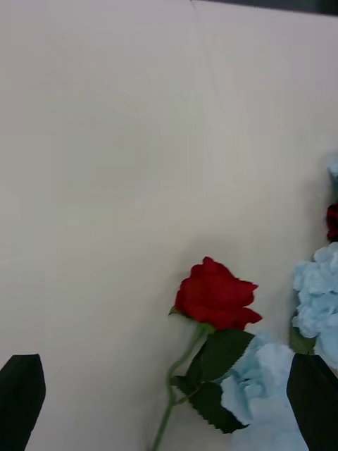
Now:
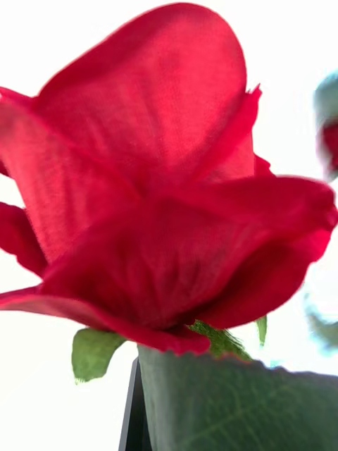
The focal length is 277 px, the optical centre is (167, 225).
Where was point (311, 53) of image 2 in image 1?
out of view
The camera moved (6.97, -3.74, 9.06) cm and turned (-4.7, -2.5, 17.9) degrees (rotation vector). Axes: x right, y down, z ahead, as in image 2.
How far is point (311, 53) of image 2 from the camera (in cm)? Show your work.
Match in image 1: out of view, so can't triangulate
Depth by eye ≈ 33.6 cm
